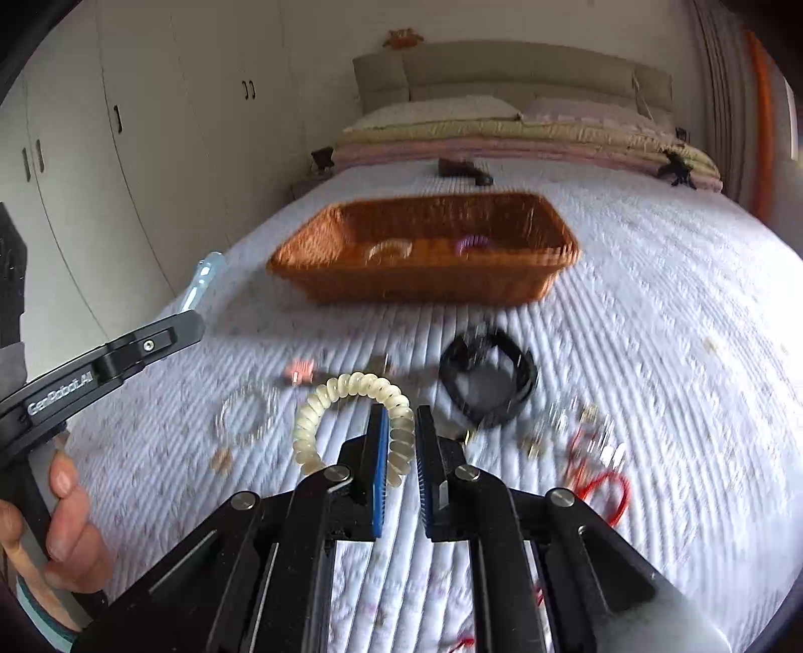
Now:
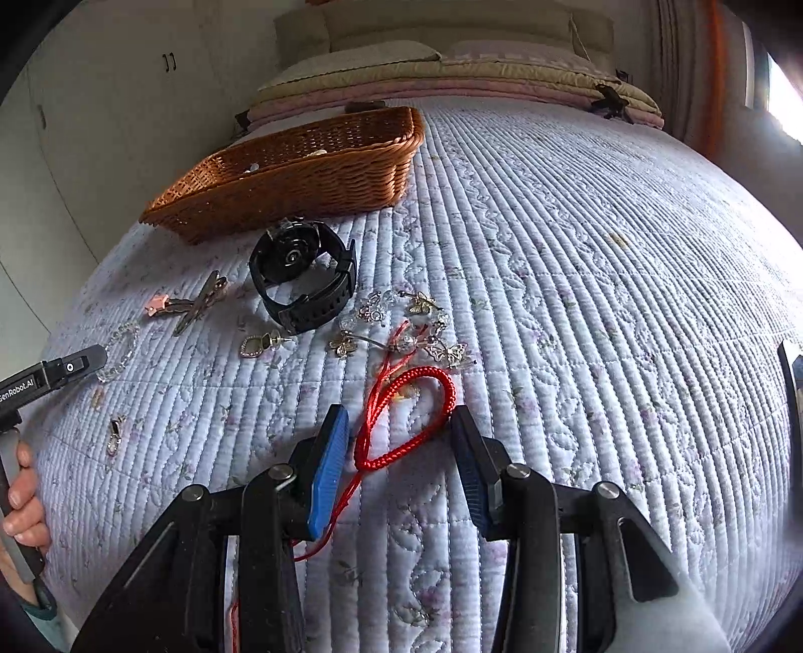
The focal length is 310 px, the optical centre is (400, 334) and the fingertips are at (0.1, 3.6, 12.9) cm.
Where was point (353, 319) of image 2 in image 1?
[537, 423]
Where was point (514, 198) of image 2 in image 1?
[633, 302]
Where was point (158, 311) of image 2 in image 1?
[303, 379]
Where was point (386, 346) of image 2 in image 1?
[567, 450]
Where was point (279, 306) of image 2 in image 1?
[473, 407]
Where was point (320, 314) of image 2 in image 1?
[508, 416]
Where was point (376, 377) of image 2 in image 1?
[565, 478]
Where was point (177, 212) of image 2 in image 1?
[318, 275]
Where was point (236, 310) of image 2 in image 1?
[413, 398]
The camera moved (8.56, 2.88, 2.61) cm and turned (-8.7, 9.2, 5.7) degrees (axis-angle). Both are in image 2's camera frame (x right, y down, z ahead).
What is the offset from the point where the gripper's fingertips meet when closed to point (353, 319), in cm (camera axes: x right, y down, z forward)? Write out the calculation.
In image 1: (537, 423)
Lens distortion: too large to triangulate
Depth ~ 16.6 cm
Right of the camera = (x - centre x) * depth / focal length = (353 - 400) * 16.6 / 310 = -2.5 cm
Down from the camera = (y - centre y) * depth / focal length = (319 - 334) * 16.6 / 310 = -0.8 cm
From the fingertips = (right, down, depth) - fingertips = (-2.5, -0.8, 16.6) - (0.1, 3.6, 12.9) = (-2.6, -4.4, 3.7) cm
If I closed now, would that point be between the fingertips? no
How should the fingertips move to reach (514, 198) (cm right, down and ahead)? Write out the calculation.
In image 1: (633, 302)
Lens distortion: too large to triangulate
Depth ~ 24.5 cm
Right of the camera ~ 10.2 cm
Down from the camera ~ -12.2 cm
From the fingertips = (right, down, depth) - fingertips = (10.2, -12.2, 24.5) - (0.1, 3.6, 12.9) = (10.1, -15.8, 11.6) cm
If I closed now, would that point be between the fingertips? no
